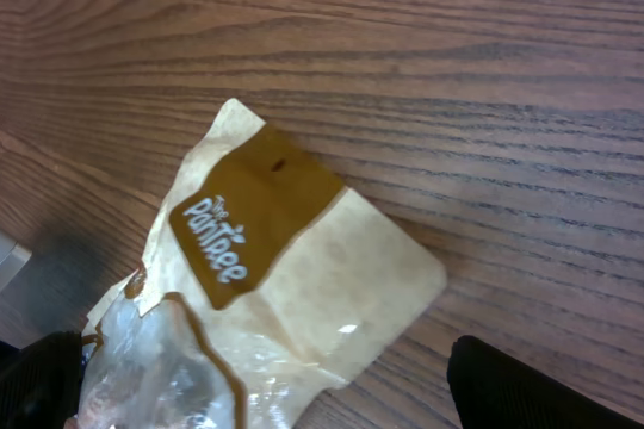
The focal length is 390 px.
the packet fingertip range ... 0.066 m.
